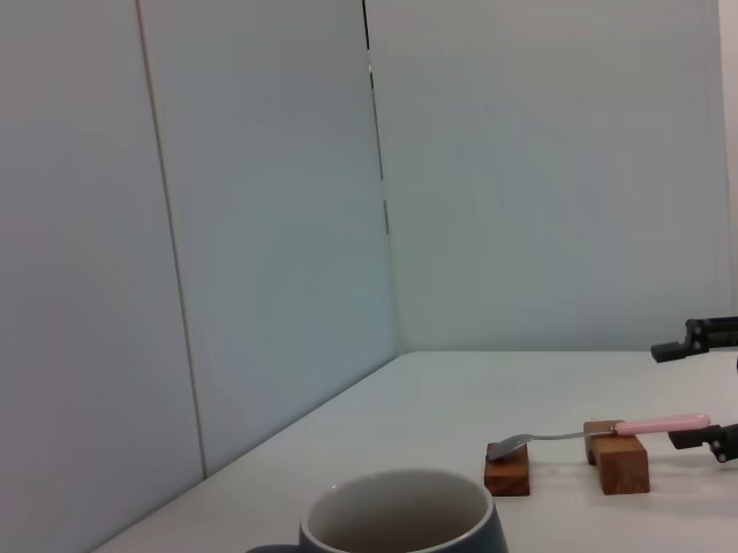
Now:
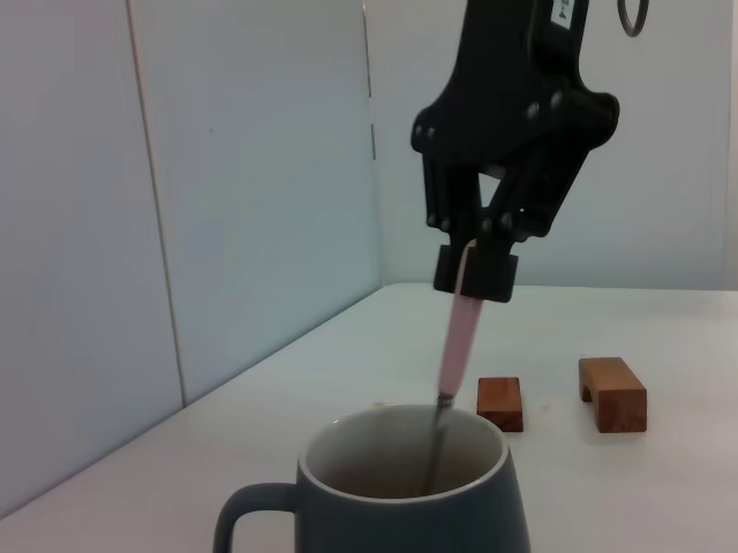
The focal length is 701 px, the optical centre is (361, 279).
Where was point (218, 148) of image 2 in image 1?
[235, 230]
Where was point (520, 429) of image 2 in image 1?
[527, 492]
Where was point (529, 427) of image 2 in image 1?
[536, 491]
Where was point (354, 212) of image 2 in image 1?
[369, 284]
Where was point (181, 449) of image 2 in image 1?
[200, 520]
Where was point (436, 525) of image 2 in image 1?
out of view
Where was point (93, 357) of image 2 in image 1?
[118, 431]
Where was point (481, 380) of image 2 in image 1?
[489, 446]
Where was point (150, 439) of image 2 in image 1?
[171, 510]
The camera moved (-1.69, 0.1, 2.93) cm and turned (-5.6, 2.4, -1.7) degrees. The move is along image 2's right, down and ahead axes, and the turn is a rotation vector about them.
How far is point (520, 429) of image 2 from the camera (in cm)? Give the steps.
Same point in image 1: (527, 492)
Lens distortion: small
Without the rotation = (527, 492) rotated by (5.6, -2.4, 1.7) degrees = (487, 422)
Parallax in x = 487 - 520 = -33 px
Pixels from centre = 487 - 361 = 126 px
Depth = (focal length · move right - pixels from centre · move ahead) / parallax = (701 · (-1.69) - 126 · 2.93) / (-33) = (-1184.69 - 369.18) / (-33) = -1553.87 / (-33) = 47.1 cm
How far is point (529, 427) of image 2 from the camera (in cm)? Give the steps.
Same point in image 1: (536, 491)
Lens distortion: small
Without the rotation = (536, 491) rotated by (5.6, -2.4, 1.7) degrees = (496, 421)
Parallax in x = 496 - 529 = -33 px
Pixels from centre = 496 - 361 = 135 px
Depth = (focal length · move right - pixels from centre · move ahead) / parallax = (701 · (-1.69) - 135 · 2.93) / (-33) = (-1184.69 - 395.55) / (-33) = -1580.24 / (-33) = 47.9 cm
